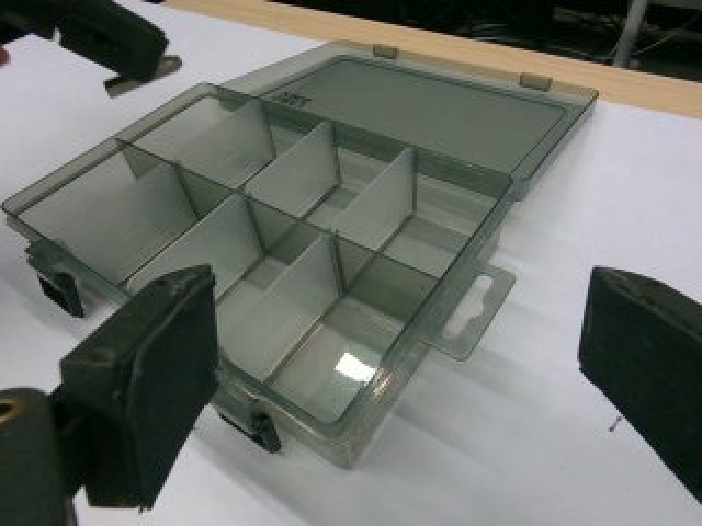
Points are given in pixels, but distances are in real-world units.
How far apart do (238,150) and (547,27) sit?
5.249ft

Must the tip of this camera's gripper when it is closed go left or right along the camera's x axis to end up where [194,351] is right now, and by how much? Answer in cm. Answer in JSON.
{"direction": "left", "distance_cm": 3.7}

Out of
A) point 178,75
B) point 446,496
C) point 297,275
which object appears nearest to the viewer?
point 446,496

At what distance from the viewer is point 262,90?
12.16 inches

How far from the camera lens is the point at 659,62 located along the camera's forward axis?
1.545 meters

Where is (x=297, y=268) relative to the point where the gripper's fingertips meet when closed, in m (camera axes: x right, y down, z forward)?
(-0.030, -0.006, 0.064)

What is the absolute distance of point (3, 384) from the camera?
0.202 meters

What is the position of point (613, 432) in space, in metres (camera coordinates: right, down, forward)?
(0.092, 0.060, 0.165)

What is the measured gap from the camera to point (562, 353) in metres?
0.187

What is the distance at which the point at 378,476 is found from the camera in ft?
0.536

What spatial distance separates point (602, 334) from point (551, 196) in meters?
0.180

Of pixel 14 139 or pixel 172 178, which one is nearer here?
pixel 172 178

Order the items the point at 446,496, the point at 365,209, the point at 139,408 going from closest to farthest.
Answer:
the point at 139,408 < the point at 446,496 < the point at 365,209

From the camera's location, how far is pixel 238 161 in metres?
0.265

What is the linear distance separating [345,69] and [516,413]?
0.277 m

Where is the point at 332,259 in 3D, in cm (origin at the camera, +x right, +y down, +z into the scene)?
(-0.7, -0.1, 19.4)

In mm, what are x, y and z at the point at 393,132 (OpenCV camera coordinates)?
(26, -80, 293)

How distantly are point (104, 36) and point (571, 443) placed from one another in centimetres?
24.4

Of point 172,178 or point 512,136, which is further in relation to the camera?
point 512,136

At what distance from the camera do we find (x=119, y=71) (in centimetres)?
21.0

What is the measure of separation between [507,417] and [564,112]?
0.205 metres

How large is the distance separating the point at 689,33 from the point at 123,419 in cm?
211.7

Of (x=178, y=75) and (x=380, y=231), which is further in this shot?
(x=178, y=75)

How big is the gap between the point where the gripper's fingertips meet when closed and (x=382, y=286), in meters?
0.076

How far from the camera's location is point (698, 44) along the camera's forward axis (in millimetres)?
1600

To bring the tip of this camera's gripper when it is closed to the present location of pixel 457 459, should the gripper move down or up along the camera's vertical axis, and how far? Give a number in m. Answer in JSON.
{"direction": "down", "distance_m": 0.060}

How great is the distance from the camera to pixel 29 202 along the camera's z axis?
22.7cm
